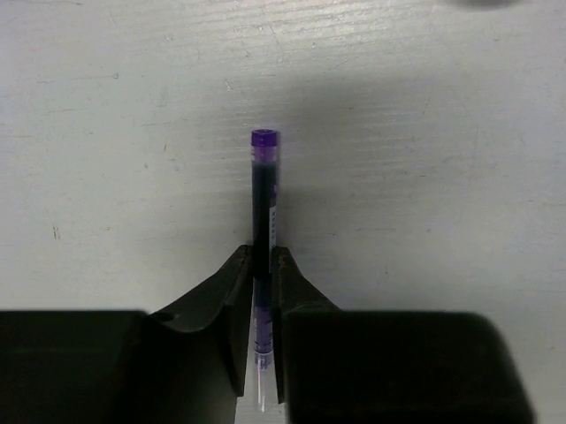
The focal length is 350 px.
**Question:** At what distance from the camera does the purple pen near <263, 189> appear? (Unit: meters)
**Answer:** Roughly 0.134 m.

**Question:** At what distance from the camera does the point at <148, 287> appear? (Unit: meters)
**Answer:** Roughly 0.165 m.

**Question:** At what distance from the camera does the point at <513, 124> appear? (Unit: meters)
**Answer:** Roughly 0.122 m.

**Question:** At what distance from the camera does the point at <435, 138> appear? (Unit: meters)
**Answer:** Roughly 0.126 m.

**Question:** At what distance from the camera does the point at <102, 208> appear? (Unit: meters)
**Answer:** Roughly 0.150 m.

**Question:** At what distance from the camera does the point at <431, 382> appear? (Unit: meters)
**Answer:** Roughly 0.030 m.

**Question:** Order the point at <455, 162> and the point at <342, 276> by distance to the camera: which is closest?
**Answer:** The point at <455, 162>.

